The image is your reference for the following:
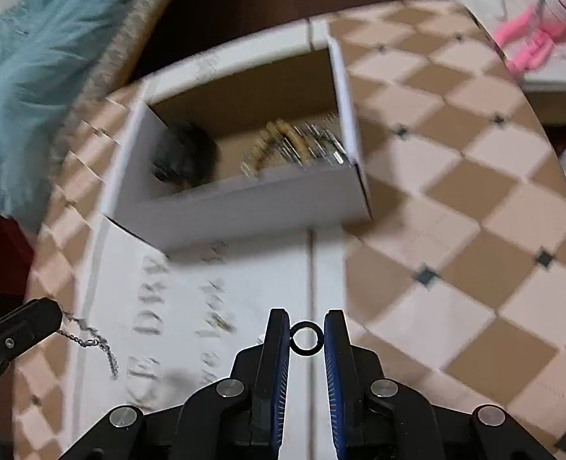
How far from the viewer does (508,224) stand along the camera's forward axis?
198 millimetres

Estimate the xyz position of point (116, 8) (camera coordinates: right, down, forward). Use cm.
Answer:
(-40.2, -52.0, 63.8)

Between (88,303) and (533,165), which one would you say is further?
(88,303)

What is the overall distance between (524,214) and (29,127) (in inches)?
24.26

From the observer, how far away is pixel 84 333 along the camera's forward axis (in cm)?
28.6

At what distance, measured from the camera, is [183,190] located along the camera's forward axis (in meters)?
0.311

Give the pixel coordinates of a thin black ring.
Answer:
[307, 337]

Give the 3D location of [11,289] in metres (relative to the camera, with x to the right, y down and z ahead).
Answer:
(-0.723, 0.155, 0.708)

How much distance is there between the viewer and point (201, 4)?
1.602 metres

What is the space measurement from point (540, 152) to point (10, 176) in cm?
61.9

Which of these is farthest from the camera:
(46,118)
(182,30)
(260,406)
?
(182,30)

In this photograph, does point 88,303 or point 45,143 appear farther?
point 45,143

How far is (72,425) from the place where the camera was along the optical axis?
0.248 m

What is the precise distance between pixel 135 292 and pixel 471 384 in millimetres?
266

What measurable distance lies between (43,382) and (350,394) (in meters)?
0.364

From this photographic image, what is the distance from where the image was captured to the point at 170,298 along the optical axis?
0.268 metres

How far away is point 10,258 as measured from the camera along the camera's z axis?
54.5cm

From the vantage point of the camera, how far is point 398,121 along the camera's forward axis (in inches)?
10.41
